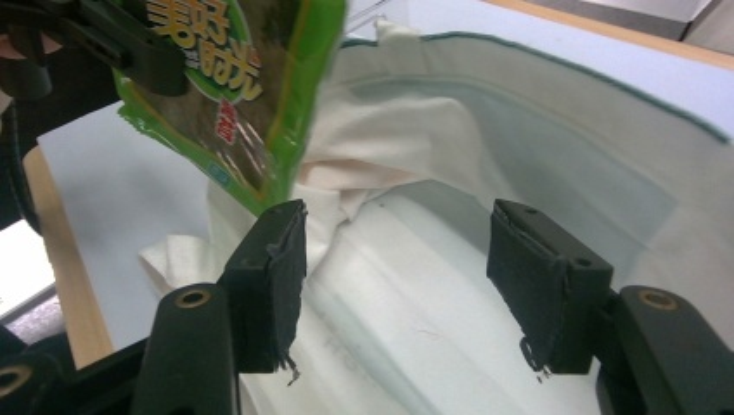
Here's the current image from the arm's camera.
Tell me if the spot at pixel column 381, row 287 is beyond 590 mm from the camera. no
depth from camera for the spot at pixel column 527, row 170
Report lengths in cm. approximately 20 cm
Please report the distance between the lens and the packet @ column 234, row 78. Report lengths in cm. approximately 13 cm
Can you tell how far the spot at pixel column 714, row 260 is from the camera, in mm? approximately 139 mm
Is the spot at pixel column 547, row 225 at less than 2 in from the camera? no
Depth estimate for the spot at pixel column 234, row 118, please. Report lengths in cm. approximately 14 cm
